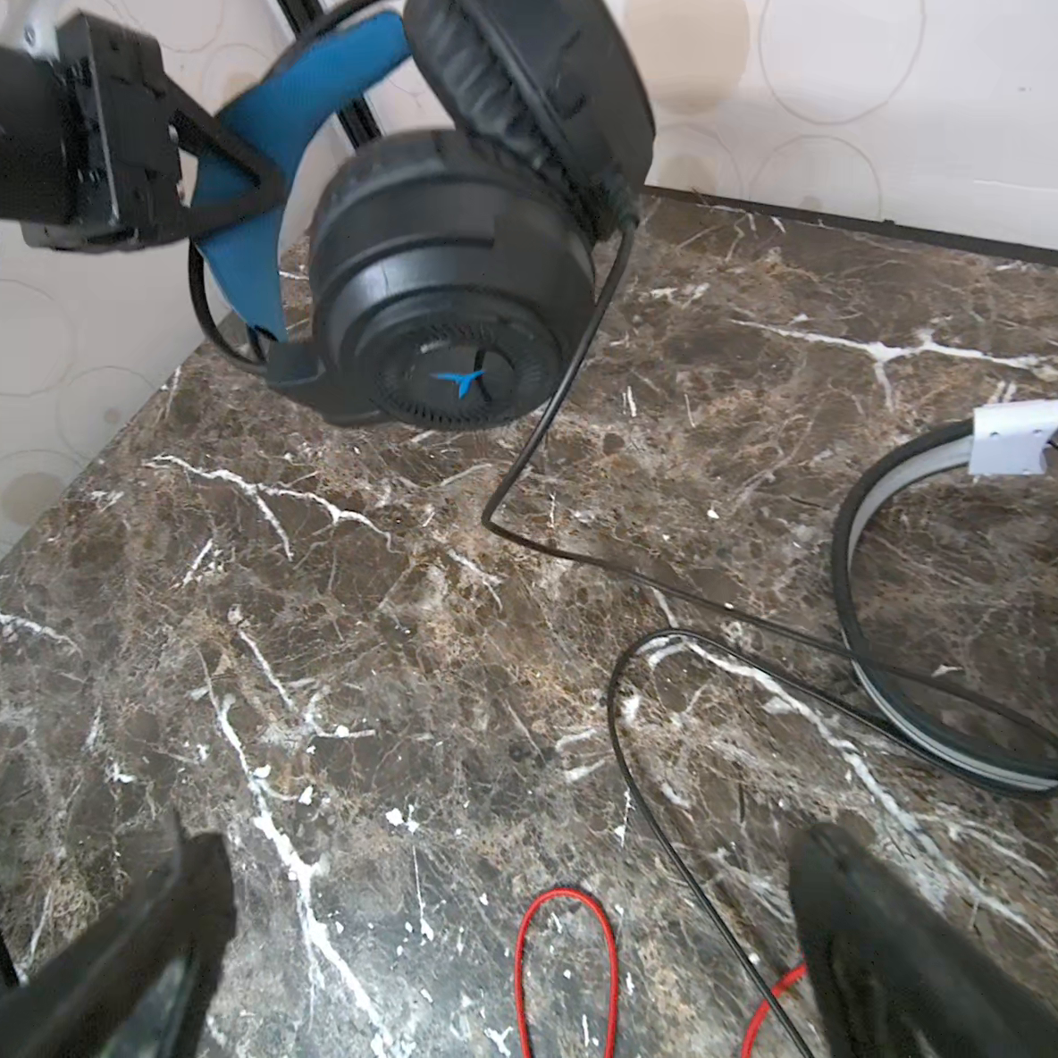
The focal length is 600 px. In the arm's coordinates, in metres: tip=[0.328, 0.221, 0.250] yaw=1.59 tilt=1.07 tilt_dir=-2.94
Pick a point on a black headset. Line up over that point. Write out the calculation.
Black headset: at (466, 218)
Spot straight below the gripper: (665, 902)
Offset right in the picture ≈ -0.010 m
Offset up in the picture ≈ 0.151 m
Picture right, in the arm's axes = (cos(yaw), sin(yaw)) = (cos(1.59), sin(1.59)) = (-0.019, 1.000)
Picture up, in the arm's axes = (-sin(yaw), cos(yaw)) = (-1.000, -0.019)
Move = offset right · picture right + offset up · picture up = -0.010 · (-0.019, 1.000) + 0.151 · (-1.000, -0.019) = (-0.151, -0.013) m
Goal = tip + move = (0.328, 0.221) + (-0.151, -0.013) = (0.177, 0.208) m
Length of the move = √((-0.151)² + (-0.013)²) = 0.152 m
Lined up before moving (within 0.02 m)? 0.152 ≥ 0.02, so no
